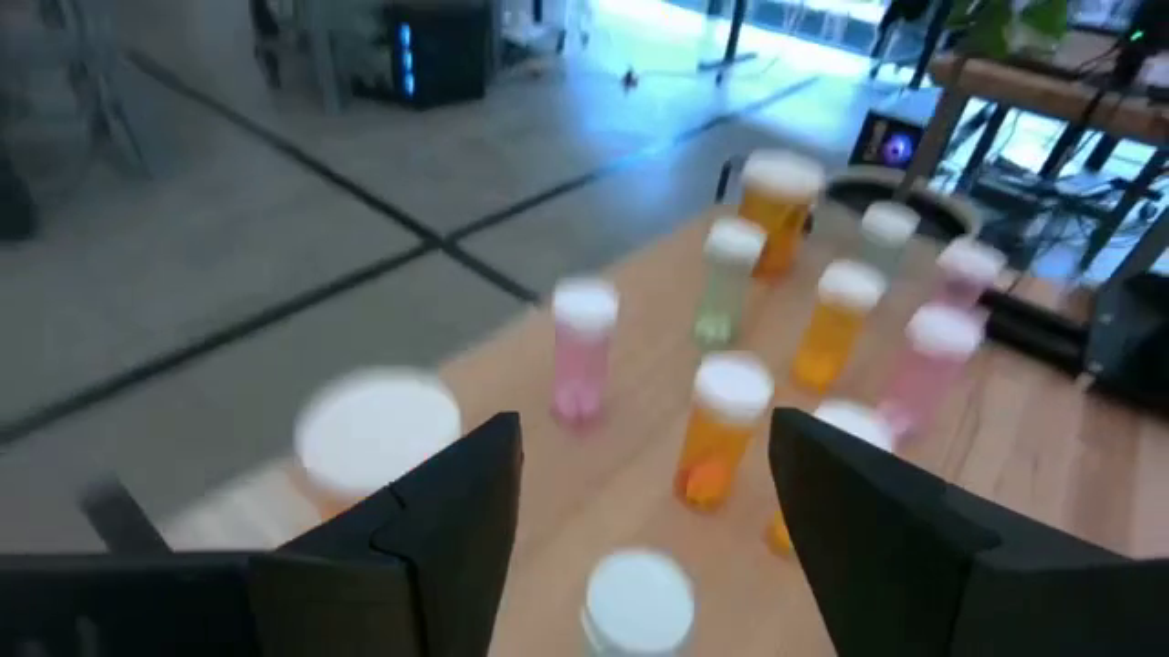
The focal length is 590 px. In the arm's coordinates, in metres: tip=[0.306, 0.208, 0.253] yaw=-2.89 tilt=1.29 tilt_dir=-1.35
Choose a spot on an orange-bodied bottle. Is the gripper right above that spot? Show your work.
Orange-bodied bottle: at (733, 380)
Spot straight below the gripper: (607, 600)
Offset right in the image ≈ 0.046 m
Offset up in the image ≈ 0.083 m
Image right, in the arm's axes = (cos(yaw), sin(yaw)) = (cos(-2.89), sin(-2.89)) = (-0.969, -0.249)
Image up, in the arm's axes = (-sin(yaw), cos(yaw)) = (0.249, -0.969)
Move = offset right × image right + offset up × image up = 0.046 × (-0.969, -0.249) + 0.083 × (0.249, -0.969) = (-0.024, -0.092) m
Target = tip + move = (0.306, 0.208) + (-0.024, -0.092) = (0.282, 0.116) m
Length of the move = √((-0.024)² + (-0.092)²) = 0.095 m
Lined up (within 0.02 m)? 0.095 ≥ 0.02, so no
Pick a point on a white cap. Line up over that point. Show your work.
White cap: at (379, 420)
Spot straight below the gripper: (607, 600)
Offset right in the image ≈ -0.069 m
Offset up in the image ≈ 0.051 m
Image right, in the arm's axes = (cos(yaw), sin(yaw)) = (cos(-2.89), sin(-2.89)) = (-0.969, -0.249)
Image up, in the arm's axes = (-sin(yaw), cos(yaw)) = (0.249, -0.969)
Move = offset right × image right + offset up × image up = -0.069 × (-0.969, -0.249) + 0.051 × (0.249, -0.969) = (0.080, -0.032) m
Target = tip + move = (0.306, 0.208) + (0.080, -0.032) = (0.386, 0.176) m
Length of the move = √(0.080² + (-0.032)²) = 0.086 m
Lined up to begin with (within 0.02 m)? 0.086 ≥ 0.02, so no
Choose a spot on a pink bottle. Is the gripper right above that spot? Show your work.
Pink bottle: at (581, 294)
Spot straight below the gripper: (607, 600)
Offset right in the image ≈ -0.009 m
Offset up in the image ≈ 0.128 m
Image right, in the arm's axes = (cos(yaw), sin(yaw)) = (cos(-2.89), sin(-2.89)) = (-0.969, -0.249)
Image up, in the arm's axes = (-sin(yaw), cos(yaw)) = (0.249, -0.969)
Move = offset right × image right + offset up × image up = -0.009 × (-0.969, -0.249) + 0.128 × (0.249, -0.969) = (0.041, -0.122) m
Target = tip + move = (0.306, 0.208) + (0.041, -0.122) = (0.347, 0.086) m
Length of the move = √(0.041² + (-0.122)²) = 0.129 m
Lined up (within 0.02 m)? 0.129 ≥ 0.02, so no
